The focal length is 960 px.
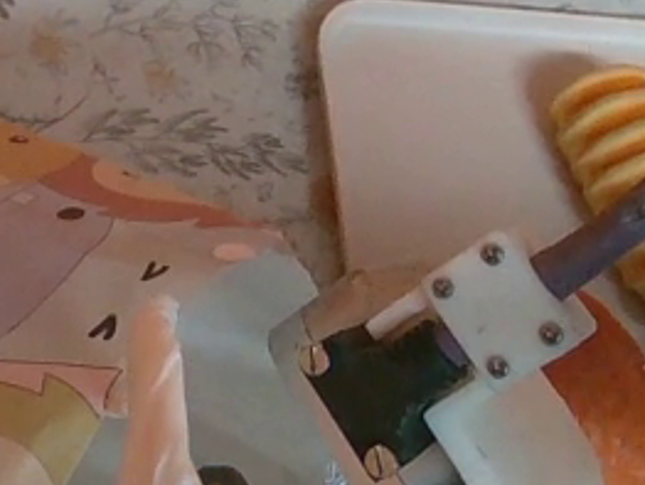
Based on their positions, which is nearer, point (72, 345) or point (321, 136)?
point (72, 345)

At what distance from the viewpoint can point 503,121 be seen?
519mm

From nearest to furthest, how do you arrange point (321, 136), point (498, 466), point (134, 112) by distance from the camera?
point (498, 466) → point (134, 112) → point (321, 136)

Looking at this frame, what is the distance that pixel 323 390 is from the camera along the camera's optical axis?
0.162 m

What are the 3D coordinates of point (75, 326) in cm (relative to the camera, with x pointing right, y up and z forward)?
(-4.2, -1.4, 15.9)

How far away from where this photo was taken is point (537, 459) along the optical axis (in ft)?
0.529

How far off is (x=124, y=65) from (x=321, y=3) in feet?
0.384

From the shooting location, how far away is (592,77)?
0.505 m

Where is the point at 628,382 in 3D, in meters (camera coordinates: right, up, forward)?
(0.125, -0.058, 0.429)

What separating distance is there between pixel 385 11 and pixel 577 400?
0.223 metres

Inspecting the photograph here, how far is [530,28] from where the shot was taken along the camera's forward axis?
1.799 ft

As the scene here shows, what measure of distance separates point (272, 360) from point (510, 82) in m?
0.387

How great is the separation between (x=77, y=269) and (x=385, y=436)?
0.195ft

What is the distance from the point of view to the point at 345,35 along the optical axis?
507mm

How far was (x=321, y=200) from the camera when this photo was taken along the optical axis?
466mm

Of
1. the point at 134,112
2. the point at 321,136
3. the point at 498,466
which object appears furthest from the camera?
the point at 321,136

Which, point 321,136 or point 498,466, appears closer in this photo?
point 498,466

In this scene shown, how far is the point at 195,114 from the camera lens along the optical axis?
461 mm

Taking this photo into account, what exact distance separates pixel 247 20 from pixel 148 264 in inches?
13.73

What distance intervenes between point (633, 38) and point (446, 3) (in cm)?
11.6

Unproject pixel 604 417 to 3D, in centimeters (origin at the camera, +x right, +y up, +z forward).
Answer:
(11.1, -7.0, 41.5)

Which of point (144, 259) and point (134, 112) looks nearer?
point (144, 259)

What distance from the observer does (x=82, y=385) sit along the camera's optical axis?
0.496 ft
